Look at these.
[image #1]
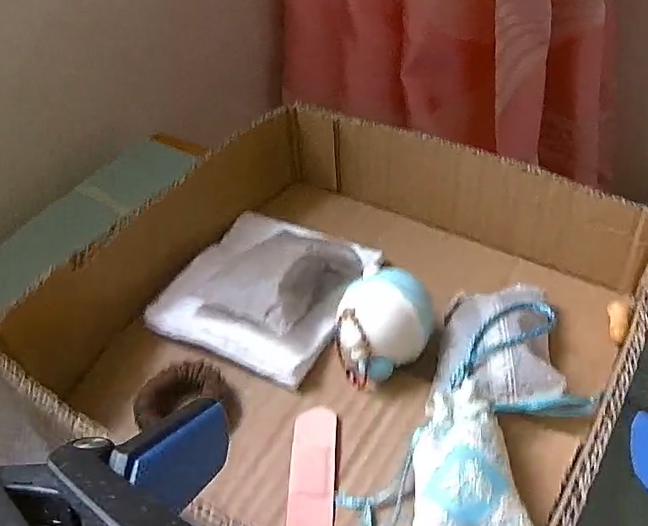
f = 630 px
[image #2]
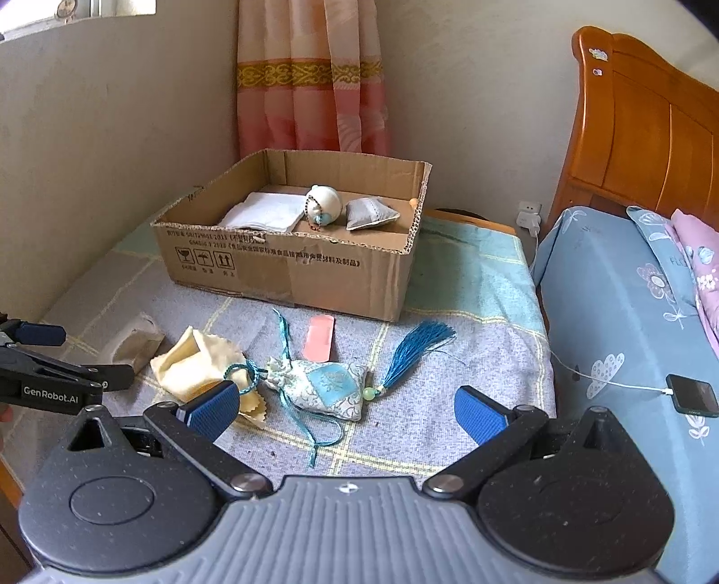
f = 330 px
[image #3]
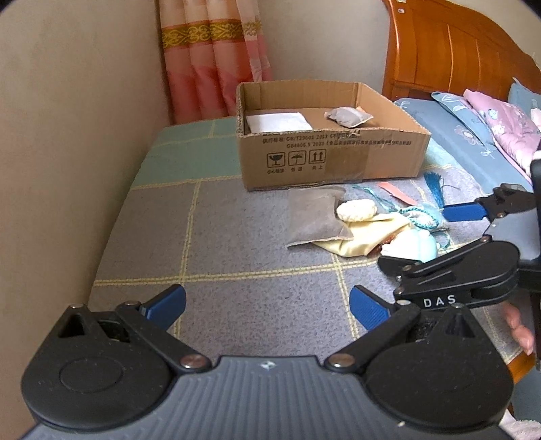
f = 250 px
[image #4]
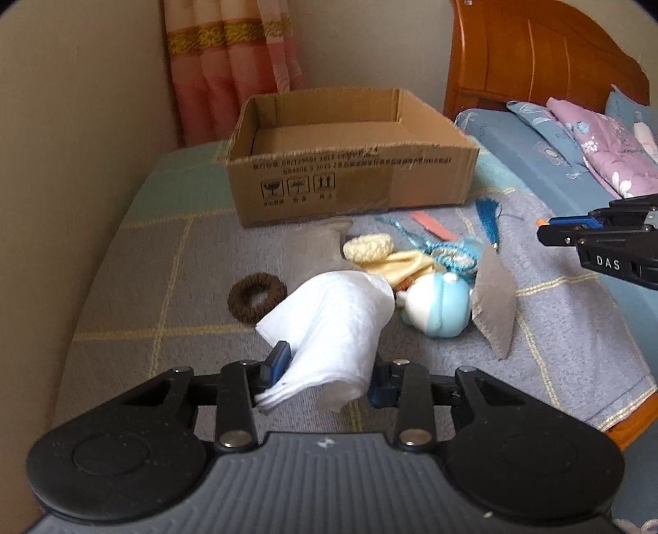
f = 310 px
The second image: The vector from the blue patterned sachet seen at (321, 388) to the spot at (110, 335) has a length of 24 centimetres.
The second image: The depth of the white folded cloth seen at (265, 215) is 38 centimetres.
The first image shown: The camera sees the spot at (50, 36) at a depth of 45 centimetres.
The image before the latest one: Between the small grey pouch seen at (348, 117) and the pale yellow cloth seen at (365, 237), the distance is 25 centimetres.
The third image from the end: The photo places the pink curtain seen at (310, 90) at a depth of 62 centimetres.
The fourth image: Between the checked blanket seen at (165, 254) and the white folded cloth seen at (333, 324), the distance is 23 centimetres.
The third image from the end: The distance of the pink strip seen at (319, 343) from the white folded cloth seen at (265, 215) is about 20 centimetres.
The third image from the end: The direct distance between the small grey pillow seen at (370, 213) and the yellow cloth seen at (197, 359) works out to 25 centimetres.
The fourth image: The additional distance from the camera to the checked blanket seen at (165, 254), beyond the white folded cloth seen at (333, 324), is 15 centimetres.
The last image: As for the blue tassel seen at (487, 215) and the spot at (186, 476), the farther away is the blue tassel seen at (487, 215).
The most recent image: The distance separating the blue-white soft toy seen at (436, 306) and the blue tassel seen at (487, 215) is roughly 18 centimetres.
